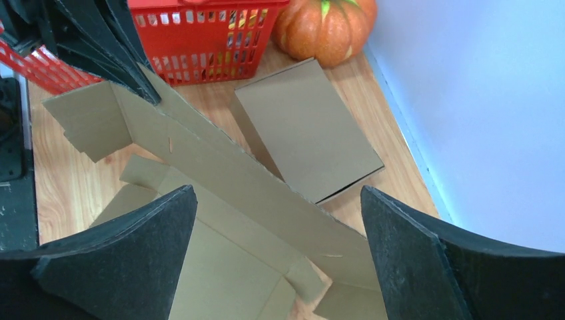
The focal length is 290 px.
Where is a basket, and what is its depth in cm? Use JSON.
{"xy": [204, 40], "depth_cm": 45.1}
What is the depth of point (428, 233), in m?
0.082
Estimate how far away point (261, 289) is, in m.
0.481
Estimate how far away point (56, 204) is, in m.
0.473
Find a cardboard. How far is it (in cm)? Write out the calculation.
Location: (304, 137)
Endpoints: (265, 77), (340, 193)
Apparent span = √((340 - 265)² + (193 - 77)²) = 138 px
Physical span ≈ 25.9 cm
Depth = focal length × physical span / apparent span = 290 × 25.9 / 138 = 54.4 cm
